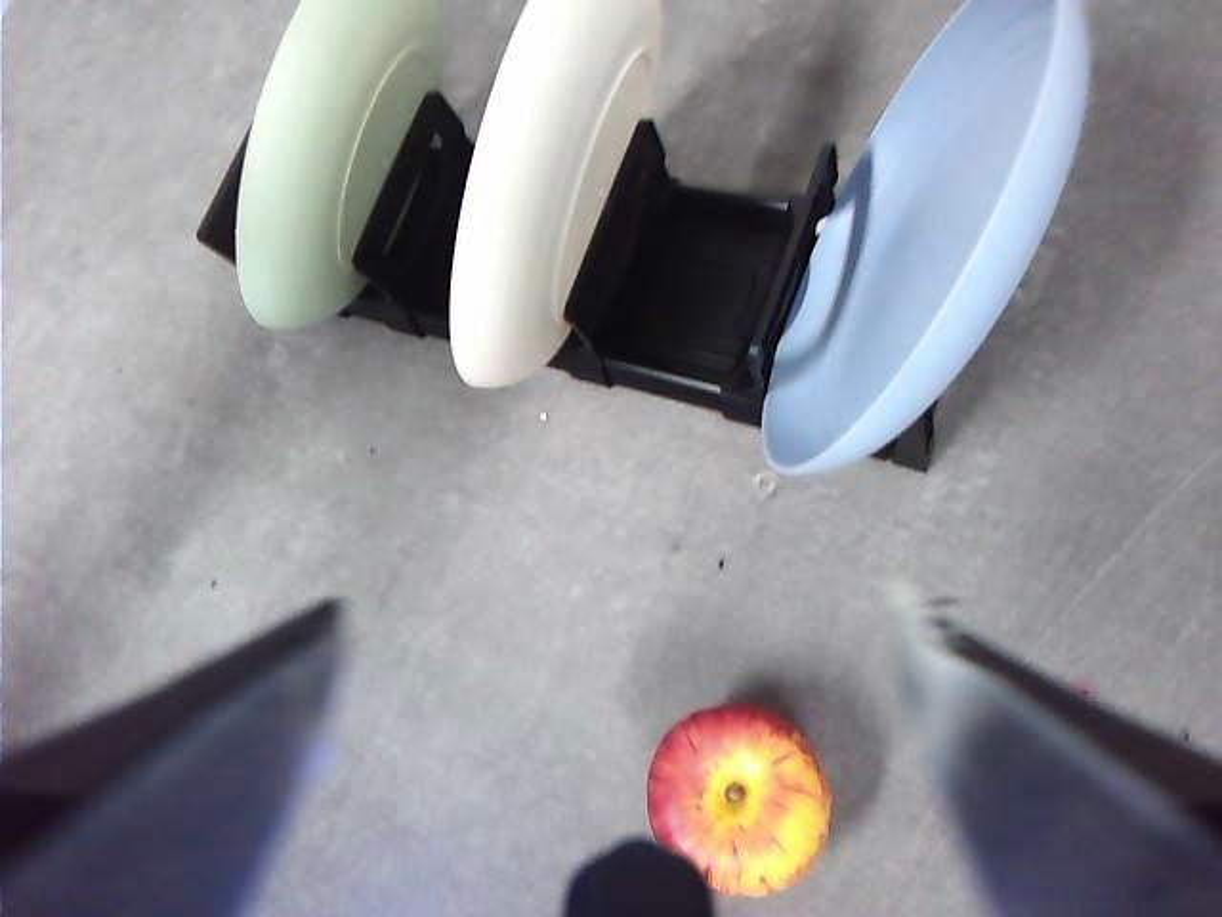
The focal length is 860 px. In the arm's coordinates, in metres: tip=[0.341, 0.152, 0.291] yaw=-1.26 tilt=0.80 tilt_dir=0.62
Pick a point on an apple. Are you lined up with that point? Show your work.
Apple: at (739, 797)
Where the gripper would land if it went straight down: (792, 732)
Offset right in the image: about -0.020 m
Offset up in the image: about -0.023 m
Image right, in the arm's axes = (cos(yaw), sin(yaw)) = (cos(-1.26), sin(-1.26)) = (0.306, -0.952)
Image up, in the arm's axes = (-sin(yaw), cos(yaw)) = (0.952, 0.306)
Move = offset right * image right + offset up * image up = -0.020 * (0.306, -0.952) + (-0.023) * (0.952, 0.306) = (-0.028, 0.012) m
Goal = tip + move = (0.341, 0.152) + (-0.028, 0.012) = (0.313, 0.164) m
Length of the move = sqrt((-0.028)^2 + 0.012^2) = 0.030 m
Lined up (within 0.02 m)? 0.030 >= 0.02, so no
